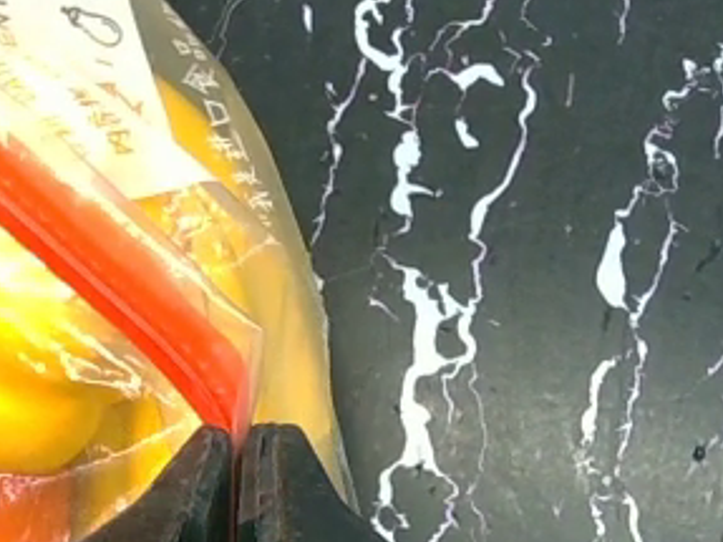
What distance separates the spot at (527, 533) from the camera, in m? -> It's 0.293 m away.
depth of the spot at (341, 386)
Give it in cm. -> Maybe 31.0 cm.
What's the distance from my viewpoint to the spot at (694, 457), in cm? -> Approximately 29.4 cm.
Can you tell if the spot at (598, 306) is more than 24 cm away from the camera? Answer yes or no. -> yes
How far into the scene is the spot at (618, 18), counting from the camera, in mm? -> Close to 333 mm.
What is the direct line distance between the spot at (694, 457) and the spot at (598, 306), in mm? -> Around 52 mm, point to point.
